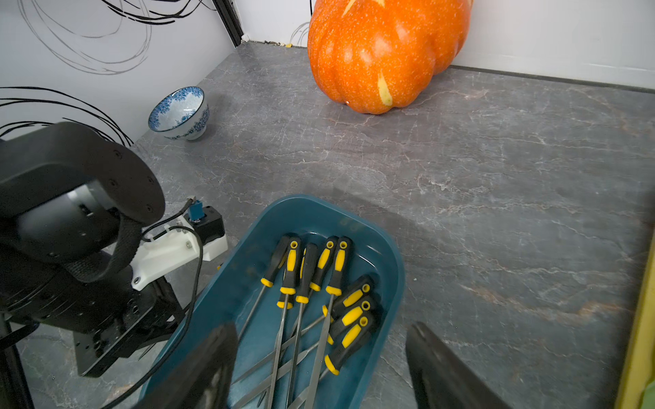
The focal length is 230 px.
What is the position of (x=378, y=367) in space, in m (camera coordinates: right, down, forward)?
(0.056, 0.148, 0.222)

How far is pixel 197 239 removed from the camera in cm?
23.2

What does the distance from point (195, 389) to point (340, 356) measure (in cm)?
17.7

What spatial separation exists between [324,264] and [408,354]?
173 mm

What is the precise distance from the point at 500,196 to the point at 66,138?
0.38 meters

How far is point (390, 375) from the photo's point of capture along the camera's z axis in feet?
0.71

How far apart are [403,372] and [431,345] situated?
0.18m

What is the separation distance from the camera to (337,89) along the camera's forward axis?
1.132 feet

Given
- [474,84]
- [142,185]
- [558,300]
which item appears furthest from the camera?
[474,84]

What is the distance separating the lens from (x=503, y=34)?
0.36 metres

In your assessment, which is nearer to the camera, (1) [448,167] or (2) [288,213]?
(2) [288,213]

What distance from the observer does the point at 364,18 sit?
27.9cm

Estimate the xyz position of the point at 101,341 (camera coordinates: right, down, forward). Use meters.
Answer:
(-0.177, 0.104, 0.184)

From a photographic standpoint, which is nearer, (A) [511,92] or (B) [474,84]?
(A) [511,92]

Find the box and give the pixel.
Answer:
[388,269]

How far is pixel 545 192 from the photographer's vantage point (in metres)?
0.26

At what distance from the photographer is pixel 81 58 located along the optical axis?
45.9cm

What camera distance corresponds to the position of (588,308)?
8.07 inches
